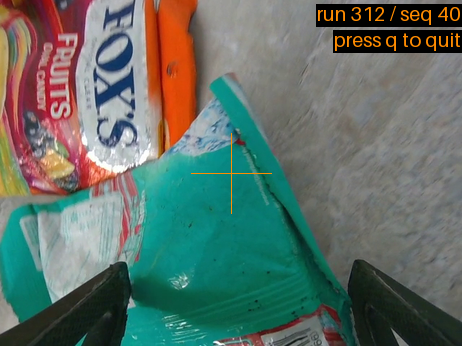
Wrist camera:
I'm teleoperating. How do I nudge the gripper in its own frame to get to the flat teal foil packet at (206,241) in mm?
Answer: Left: 10 millimeters, up: 15 millimeters, back: 0 millimeters
